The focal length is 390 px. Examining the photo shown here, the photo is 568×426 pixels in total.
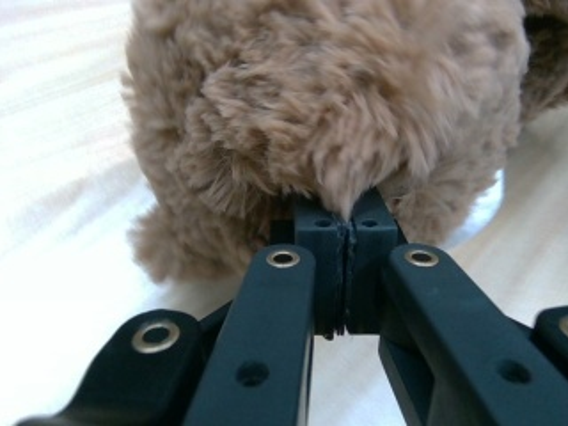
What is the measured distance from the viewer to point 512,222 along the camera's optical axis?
24.3 centimetres

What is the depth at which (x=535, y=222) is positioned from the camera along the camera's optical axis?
0.247 meters

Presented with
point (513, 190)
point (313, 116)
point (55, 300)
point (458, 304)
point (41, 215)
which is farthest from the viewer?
point (513, 190)

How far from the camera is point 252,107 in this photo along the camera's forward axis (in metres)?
0.094

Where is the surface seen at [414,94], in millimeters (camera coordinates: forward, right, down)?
(93, 32, -29)

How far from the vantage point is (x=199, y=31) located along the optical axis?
0.098 m

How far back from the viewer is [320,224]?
0.295 ft

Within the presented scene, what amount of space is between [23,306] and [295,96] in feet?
0.498

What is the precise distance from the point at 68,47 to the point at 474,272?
304 millimetres

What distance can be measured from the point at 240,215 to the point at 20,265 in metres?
0.126

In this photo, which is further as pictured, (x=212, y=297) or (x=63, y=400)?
(x=212, y=297)

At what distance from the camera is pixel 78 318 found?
169mm

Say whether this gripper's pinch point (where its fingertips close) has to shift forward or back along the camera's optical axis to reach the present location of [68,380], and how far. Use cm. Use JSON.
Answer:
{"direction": "forward", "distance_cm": 4.7}

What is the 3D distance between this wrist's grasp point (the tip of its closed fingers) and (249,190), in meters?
0.020

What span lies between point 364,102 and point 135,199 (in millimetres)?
153

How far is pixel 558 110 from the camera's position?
1.101 feet

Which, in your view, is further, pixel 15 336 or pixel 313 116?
pixel 15 336

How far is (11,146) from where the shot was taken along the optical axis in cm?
21.5

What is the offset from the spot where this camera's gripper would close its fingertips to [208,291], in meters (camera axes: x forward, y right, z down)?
(0.077, -0.046, 0.042)

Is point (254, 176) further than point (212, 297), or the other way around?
point (212, 297)

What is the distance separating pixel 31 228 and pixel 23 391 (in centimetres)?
7.5

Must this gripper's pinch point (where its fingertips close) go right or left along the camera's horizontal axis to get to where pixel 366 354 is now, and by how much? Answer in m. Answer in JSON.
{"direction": "right", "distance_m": 0.028}

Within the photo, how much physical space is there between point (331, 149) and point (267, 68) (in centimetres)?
2.5

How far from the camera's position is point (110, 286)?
179 millimetres

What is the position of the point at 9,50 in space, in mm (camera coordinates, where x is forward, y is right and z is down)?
(261, -179, -106)

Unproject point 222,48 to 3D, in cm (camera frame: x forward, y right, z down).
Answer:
(9.6, -1.5, -4.0)

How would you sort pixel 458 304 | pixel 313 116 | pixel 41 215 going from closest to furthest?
pixel 458 304, pixel 313 116, pixel 41 215
